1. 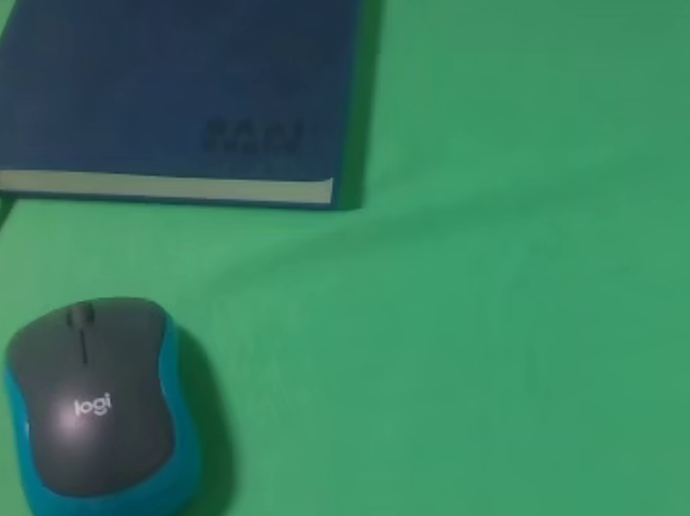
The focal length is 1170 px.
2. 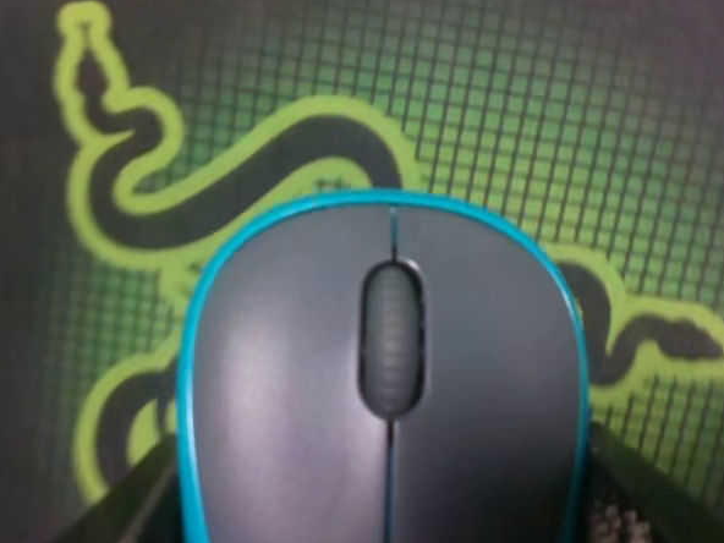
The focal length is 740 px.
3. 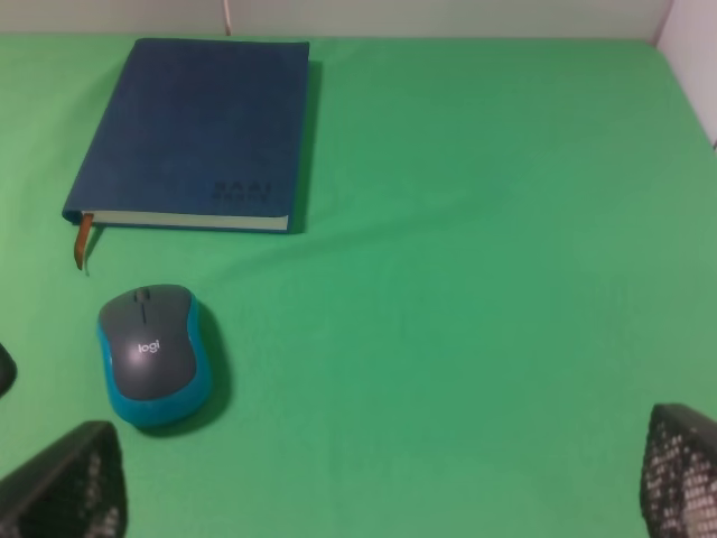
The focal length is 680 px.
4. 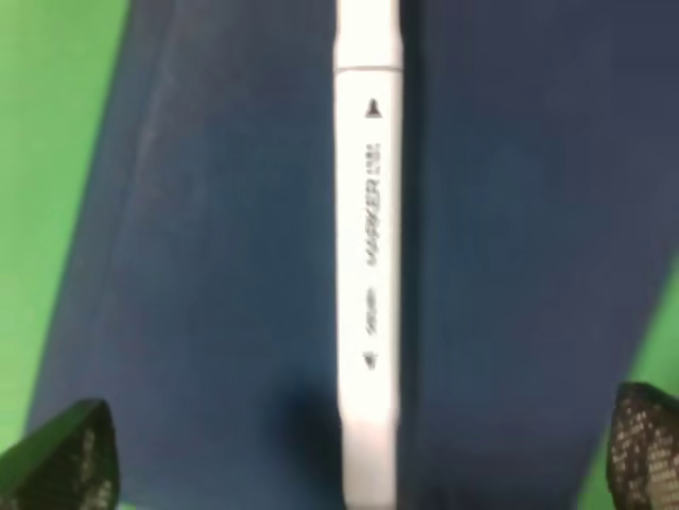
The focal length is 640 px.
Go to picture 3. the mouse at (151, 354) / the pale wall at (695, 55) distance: 52.0 centimetres
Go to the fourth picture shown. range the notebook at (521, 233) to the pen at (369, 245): 4.7 centimetres
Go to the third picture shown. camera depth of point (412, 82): 61.3 centimetres
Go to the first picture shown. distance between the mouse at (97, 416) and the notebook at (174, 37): 21.8 centimetres
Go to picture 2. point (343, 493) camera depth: 9.7 centimetres
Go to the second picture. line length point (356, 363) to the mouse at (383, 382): 0.4 centimetres
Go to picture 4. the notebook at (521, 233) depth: 18.1 centimetres
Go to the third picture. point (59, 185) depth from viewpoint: 51.0 centimetres
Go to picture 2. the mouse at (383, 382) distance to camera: 9.9 centimetres
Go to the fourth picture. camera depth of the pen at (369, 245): 16.2 centimetres
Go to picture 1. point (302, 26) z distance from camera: 54.4 centimetres
